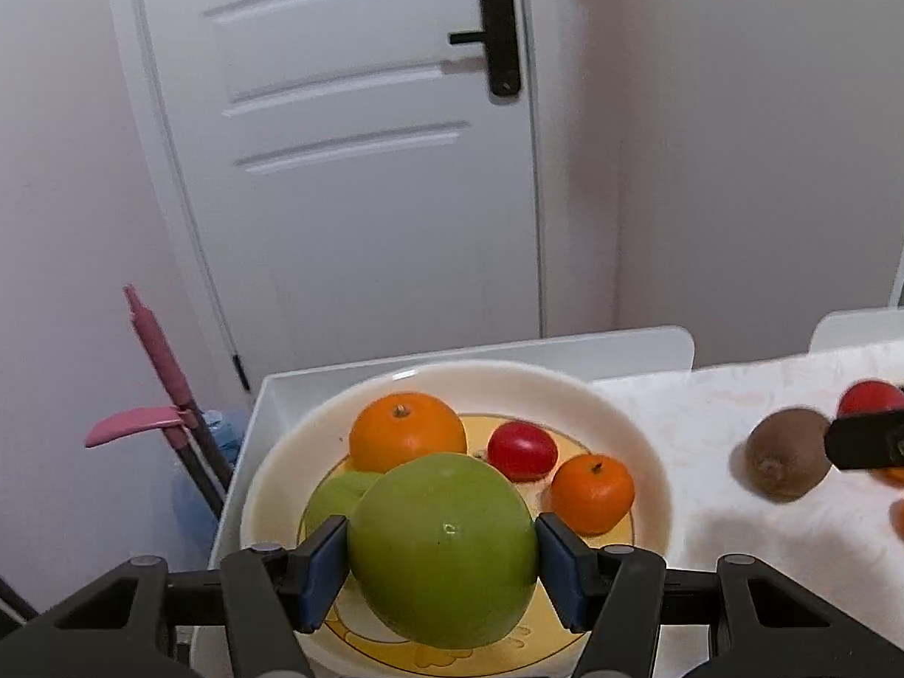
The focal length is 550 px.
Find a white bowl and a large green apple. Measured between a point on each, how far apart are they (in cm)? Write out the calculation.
White bowl: pixel (636, 441), depth ≈ 26.4 cm
Large green apple: pixel (443, 546), depth ≈ 12.2 cm
Offset across the image ≈ 9.7 cm
Depth offset = 26.4 - 12.2 = 14.2 cm
Total distance = √(offset across the image² + depth offset²) = √(9.7² + 14.2²) = 17.2 cm
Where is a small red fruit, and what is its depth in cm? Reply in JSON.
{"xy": [521, 450], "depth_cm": 27.3}
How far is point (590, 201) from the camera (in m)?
1.147
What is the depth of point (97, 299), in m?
0.815
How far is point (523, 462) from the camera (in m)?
0.273
